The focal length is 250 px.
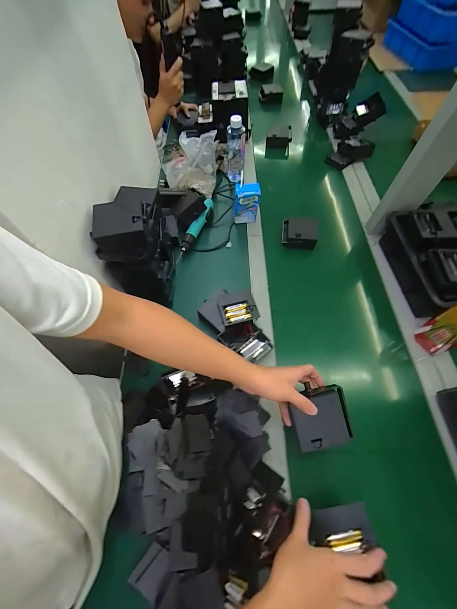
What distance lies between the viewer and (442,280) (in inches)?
20.27

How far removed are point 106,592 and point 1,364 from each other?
421 millimetres

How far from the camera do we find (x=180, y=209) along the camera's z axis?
0.729 metres

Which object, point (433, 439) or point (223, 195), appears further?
point (223, 195)

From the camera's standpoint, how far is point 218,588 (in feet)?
1.203

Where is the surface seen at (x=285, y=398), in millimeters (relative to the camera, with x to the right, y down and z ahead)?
(91, 150, 393)

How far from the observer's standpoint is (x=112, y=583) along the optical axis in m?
0.383

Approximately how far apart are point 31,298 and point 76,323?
0.182ft

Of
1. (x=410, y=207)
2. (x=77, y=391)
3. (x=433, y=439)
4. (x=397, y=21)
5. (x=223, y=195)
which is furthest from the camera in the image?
(x=397, y=21)

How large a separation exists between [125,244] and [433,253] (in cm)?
64.3

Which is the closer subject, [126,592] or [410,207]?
[126,592]

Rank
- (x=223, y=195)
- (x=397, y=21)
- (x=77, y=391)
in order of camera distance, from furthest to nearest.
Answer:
(x=397, y=21) > (x=223, y=195) > (x=77, y=391)

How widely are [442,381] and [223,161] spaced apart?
899mm

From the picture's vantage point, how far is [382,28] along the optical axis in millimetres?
1505

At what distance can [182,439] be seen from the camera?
42.6 centimetres

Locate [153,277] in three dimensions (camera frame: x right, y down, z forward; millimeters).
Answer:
(-151, -55, 500)

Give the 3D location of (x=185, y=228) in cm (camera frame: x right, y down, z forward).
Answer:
(-12.3, -21.6, 70.3)

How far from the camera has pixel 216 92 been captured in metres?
0.878

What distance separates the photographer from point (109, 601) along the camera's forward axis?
372 mm

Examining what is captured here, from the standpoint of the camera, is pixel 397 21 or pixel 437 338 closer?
pixel 437 338

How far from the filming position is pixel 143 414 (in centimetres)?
47.1

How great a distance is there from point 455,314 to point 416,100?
4.020 feet

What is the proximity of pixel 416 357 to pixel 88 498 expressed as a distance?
693 mm
